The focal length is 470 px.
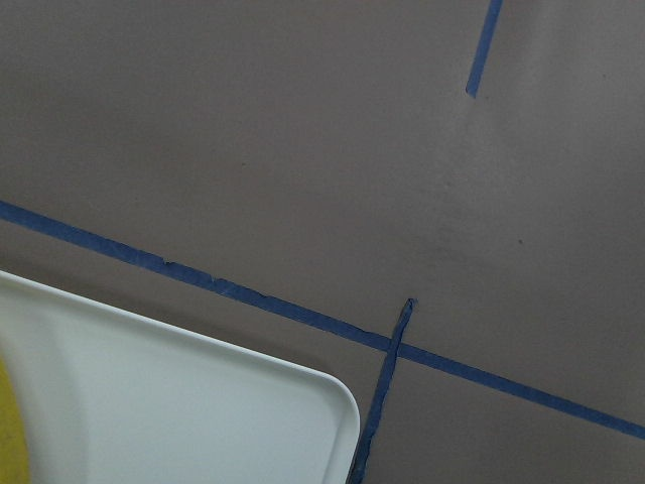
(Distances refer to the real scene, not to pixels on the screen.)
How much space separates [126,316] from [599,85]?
1.385ft

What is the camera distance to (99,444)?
0.271 metres

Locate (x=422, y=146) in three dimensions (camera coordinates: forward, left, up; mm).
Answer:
(353, -75, 74)

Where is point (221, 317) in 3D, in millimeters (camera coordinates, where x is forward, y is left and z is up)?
(299, 65, -46)

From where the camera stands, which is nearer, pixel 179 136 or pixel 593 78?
pixel 179 136

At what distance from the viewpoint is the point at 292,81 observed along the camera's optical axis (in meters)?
0.328

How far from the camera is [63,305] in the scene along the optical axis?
0.272 metres

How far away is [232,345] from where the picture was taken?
0.946 ft

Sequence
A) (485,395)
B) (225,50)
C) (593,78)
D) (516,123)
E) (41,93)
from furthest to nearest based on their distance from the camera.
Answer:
(593,78)
(516,123)
(485,395)
(225,50)
(41,93)

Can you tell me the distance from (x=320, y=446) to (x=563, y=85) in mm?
350

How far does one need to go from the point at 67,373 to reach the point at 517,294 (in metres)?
0.315

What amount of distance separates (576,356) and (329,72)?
11.59 inches

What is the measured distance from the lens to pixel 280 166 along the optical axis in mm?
320

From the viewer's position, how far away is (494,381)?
0.351 meters

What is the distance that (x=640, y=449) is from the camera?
1.261ft

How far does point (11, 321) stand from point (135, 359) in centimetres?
7.1

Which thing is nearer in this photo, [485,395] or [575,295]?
[485,395]

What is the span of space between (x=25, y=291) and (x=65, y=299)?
0.071 feet

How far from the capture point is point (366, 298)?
0.328m

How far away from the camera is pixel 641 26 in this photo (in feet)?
1.418

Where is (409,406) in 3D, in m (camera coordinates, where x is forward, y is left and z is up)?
(0.330, -0.061, -0.114)

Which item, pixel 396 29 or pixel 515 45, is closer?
pixel 396 29

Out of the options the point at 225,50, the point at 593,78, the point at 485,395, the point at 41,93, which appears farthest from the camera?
the point at 593,78
